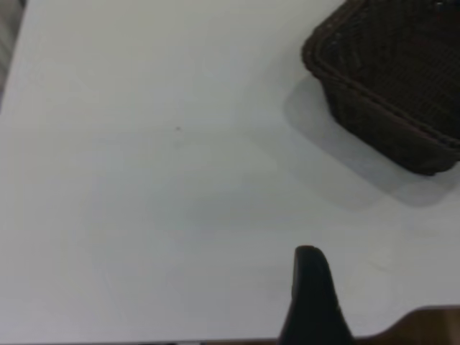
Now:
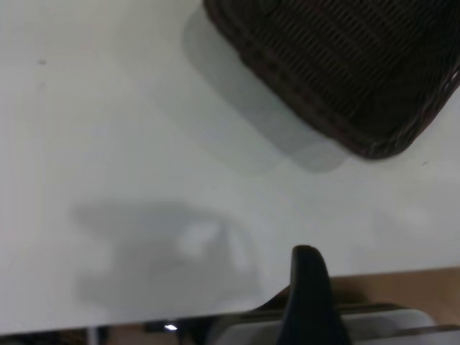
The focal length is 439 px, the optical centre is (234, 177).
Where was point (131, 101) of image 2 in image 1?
[246, 155]
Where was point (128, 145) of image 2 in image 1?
[243, 188]
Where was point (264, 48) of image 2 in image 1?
[355, 83]
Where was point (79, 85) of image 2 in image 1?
[205, 146]
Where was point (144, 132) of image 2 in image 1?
[256, 177]
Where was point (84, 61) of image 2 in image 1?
[210, 129]
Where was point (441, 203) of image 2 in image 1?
out of view
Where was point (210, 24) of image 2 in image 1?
[308, 98]
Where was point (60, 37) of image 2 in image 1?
[192, 114]
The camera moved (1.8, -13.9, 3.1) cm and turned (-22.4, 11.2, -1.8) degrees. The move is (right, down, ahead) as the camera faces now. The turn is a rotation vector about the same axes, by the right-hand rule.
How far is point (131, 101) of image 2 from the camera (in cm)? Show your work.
In image 1: (246, 155)
Lens distortion: small
Corrected for the turn = (246, 155) rotated by (22.4, -11.2, 1.8) degrees = (159, -34)
Shift in y = -34 - 101 = -135 px
Pixels from centre = -34 - 177 = -211 px
Depth = (focal length * move down - pixels from centre * move ahead) / shift = (439 * (-13.9) - (-211) * 3.1) / (-135) = (-6102.1 - (-654.1)) / (-135) = -5448 / (-135) = 40.4 cm
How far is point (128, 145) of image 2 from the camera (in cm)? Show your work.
In image 1: (243, 188)
Lens distortion: small
Corrected for the turn = (243, 188) rotated by (22.4, -11.2, 1.8) degrees = (155, 6)
Shift in y = 6 - 145 = -139 px
Pixels from centre = 6 - 177 = -171 px
Depth = (focal length * move down - pixels from centre * move ahead) / shift = (439 * (-13.9) - (-171) * 3.1) / (-139) = (-6102.1 - (-530.1)) / (-139) = -5572 / (-139) = 40.1 cm
